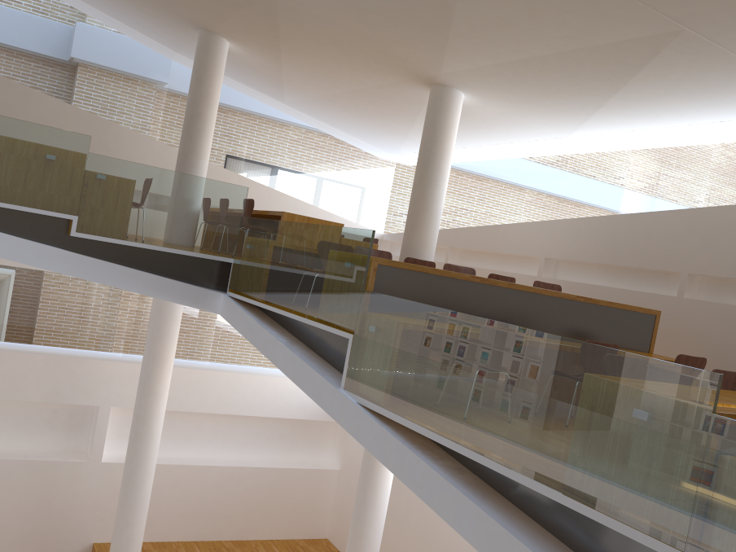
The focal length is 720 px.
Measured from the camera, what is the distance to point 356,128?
40.9 feet

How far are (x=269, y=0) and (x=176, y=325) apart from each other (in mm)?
4527

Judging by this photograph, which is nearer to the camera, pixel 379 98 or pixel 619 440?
pixel 619 440

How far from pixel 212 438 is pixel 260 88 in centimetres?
612

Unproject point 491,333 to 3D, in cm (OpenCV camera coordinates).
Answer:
(72, 33, 420)

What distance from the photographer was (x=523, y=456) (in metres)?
3.86

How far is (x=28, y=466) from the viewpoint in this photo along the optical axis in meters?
11.0

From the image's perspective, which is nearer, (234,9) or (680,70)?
(680,70)

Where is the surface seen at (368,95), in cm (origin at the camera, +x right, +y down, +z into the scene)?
(0, -257, 1034)

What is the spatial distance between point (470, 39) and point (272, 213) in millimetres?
2877

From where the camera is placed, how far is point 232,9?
28.2ft

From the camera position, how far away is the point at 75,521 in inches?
448

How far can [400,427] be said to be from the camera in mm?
4960

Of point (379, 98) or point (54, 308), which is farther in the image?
point (54, 308)

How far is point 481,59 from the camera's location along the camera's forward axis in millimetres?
7650

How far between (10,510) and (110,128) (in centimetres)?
606

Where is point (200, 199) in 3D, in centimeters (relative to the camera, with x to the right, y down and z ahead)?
(-171, -78, 734)

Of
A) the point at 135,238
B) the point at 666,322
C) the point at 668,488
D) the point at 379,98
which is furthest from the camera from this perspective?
the point at 379,98

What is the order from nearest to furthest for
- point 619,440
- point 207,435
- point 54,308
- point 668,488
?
point 668,488 < point 619,440 < point 54,308 < point 207,435

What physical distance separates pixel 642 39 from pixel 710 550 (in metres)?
4.51

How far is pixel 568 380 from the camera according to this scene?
3.68m

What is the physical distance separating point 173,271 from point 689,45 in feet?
17.2

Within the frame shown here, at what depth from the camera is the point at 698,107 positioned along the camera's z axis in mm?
7309
